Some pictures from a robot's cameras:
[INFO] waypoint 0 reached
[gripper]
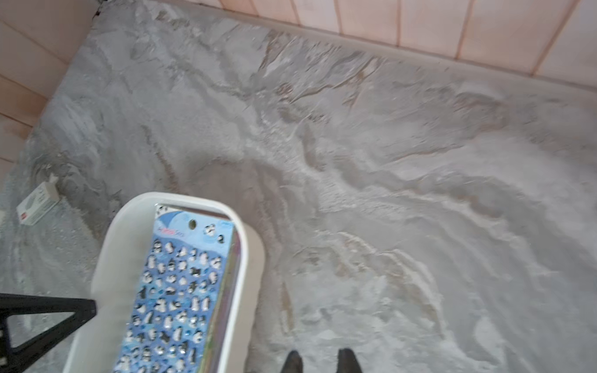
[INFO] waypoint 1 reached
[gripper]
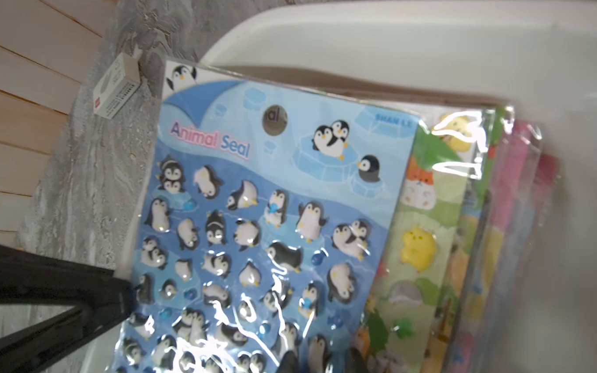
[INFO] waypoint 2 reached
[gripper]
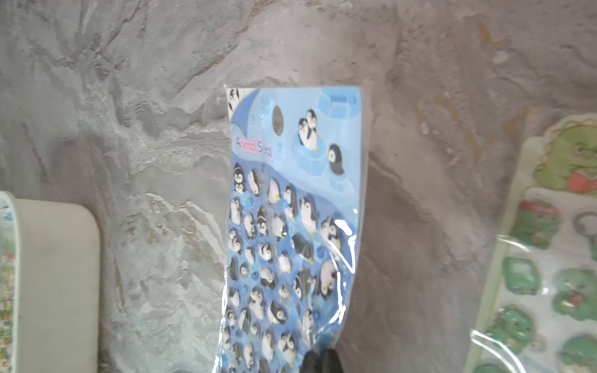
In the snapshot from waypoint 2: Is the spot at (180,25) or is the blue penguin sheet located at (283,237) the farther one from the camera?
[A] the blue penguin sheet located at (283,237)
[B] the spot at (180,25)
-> [B]
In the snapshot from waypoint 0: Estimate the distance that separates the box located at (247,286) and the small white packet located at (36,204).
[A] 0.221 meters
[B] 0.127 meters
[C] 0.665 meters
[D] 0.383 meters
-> [D]
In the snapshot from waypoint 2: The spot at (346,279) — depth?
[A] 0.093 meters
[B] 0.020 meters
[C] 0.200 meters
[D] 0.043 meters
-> [A]
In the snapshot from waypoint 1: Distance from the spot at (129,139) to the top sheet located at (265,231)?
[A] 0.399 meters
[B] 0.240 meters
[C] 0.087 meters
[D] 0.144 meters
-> [B]
